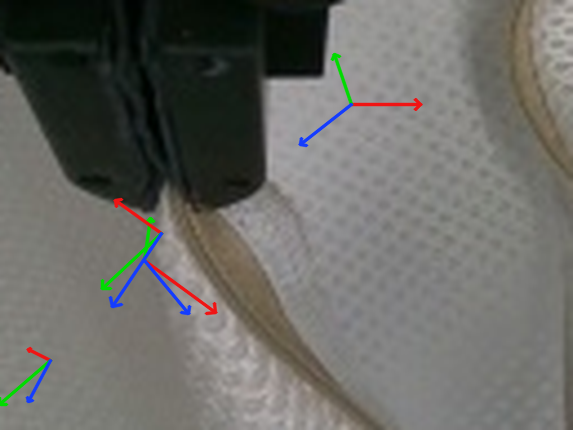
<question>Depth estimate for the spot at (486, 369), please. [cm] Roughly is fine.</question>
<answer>16 cm</answer>
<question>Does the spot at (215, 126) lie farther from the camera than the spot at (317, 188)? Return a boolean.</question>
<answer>False</answer>
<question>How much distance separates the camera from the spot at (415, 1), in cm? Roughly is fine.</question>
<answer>17 cm</answer>
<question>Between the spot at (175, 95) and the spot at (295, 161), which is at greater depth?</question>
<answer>The spot at (295, 161)</answer>
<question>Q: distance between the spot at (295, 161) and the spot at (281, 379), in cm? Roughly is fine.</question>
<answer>5 cm</answer>
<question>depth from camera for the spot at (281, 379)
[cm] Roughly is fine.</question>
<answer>13 cm</answer>
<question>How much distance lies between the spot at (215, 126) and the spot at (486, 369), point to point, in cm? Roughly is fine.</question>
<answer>9 cm</answer>
